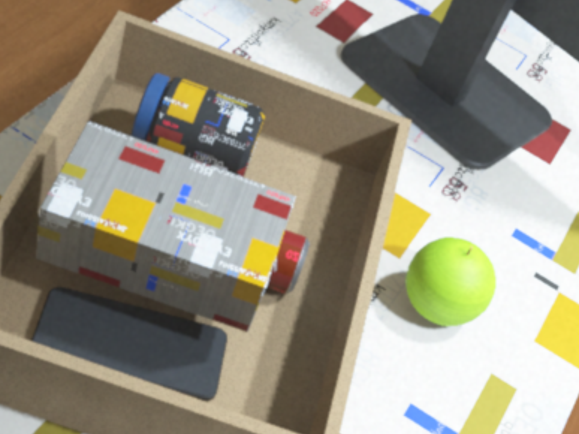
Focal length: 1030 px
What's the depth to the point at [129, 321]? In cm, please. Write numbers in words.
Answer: Eighty-four centimetres
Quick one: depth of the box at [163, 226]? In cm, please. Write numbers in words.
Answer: Seventy-eight centimetres
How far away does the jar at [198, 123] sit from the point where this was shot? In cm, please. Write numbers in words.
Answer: Ninety-three centimetres
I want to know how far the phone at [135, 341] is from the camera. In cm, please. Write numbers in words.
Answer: Eighty-three centimetres
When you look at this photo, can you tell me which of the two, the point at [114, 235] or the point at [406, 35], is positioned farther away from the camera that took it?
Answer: The point at [406, 35]
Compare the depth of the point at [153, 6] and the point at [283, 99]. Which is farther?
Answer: The point at [153, 6]
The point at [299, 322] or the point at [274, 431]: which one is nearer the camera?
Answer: The point at [274, 431]
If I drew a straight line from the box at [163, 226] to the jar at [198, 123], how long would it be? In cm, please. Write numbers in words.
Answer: Eighteen centimetres
